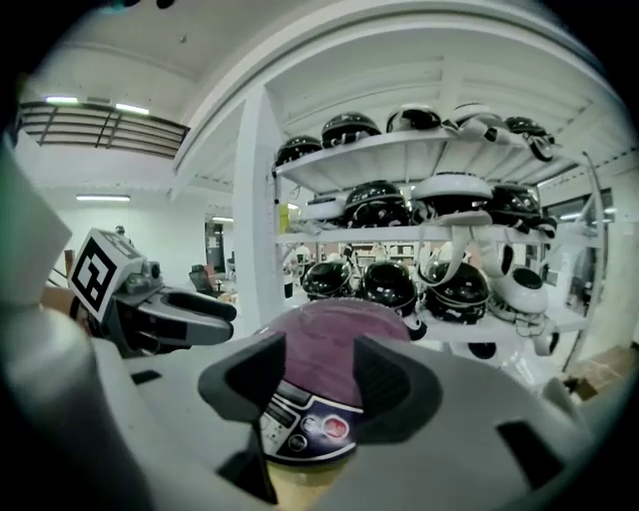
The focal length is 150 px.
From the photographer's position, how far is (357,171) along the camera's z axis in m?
0.871

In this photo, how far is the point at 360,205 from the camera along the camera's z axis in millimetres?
616

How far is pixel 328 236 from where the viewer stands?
2.287ft

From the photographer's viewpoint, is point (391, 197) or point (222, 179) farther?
point (222, 179)

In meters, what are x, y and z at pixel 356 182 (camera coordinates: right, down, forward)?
(0.279, -0.560, 1.060)

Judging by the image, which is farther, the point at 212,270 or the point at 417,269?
the point at 212,270

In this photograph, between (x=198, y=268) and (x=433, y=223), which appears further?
(x=198, y=268)

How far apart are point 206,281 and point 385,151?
149.75 inches

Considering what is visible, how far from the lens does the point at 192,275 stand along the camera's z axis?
8.819 feet

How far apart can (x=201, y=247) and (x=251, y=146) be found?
377.7 centimetres

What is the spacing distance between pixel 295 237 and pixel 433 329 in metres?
0.802

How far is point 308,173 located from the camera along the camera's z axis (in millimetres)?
867

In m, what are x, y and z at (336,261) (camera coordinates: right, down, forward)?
(0.121, 0.043, 1.069)

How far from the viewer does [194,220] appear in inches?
125.45

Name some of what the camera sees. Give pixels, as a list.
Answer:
- panel (304, 428)
- lid (334, 334)

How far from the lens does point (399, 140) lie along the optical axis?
1.635 feet

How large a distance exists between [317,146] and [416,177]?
72.6 centimetres

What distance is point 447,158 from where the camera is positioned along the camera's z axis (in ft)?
1.888
